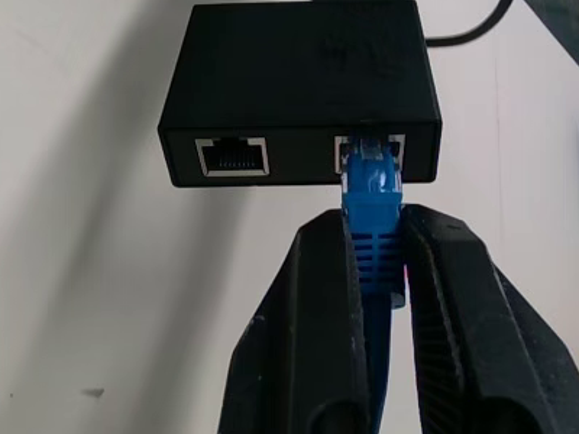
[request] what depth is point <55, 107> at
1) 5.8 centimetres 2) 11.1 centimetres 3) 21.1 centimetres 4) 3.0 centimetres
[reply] 3)
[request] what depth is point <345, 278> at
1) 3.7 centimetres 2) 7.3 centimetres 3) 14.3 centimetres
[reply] 2)
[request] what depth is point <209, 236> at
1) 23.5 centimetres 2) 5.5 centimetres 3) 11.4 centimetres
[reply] 1)
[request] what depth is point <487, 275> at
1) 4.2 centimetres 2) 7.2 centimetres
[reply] 2)
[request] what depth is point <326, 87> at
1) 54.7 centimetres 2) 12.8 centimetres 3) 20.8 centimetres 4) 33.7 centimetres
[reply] 2)
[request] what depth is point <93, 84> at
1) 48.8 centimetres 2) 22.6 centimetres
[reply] 2)
